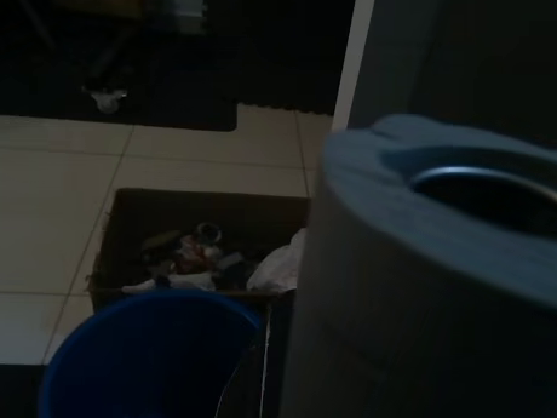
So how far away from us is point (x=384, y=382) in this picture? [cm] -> 7.4 cm
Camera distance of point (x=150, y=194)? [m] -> 1.028 m
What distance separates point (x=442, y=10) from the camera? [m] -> 0.787 m
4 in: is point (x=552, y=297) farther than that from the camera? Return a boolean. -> false
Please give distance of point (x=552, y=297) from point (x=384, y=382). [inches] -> 1.1 in
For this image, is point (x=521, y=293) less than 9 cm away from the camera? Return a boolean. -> true
